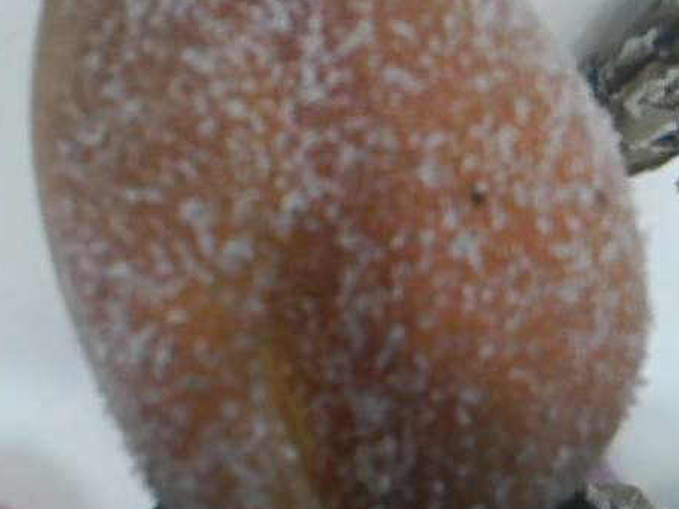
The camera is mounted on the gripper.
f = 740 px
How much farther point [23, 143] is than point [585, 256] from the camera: 6.6 cm.
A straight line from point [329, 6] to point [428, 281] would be 2.4 cm long.
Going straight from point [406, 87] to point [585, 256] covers 2.2 cm.
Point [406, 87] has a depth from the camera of 6.2 cm.
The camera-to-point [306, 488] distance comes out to 6.0 cm.
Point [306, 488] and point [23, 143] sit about 9.7 cm from each other.
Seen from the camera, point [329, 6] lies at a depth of 6.2 cm.
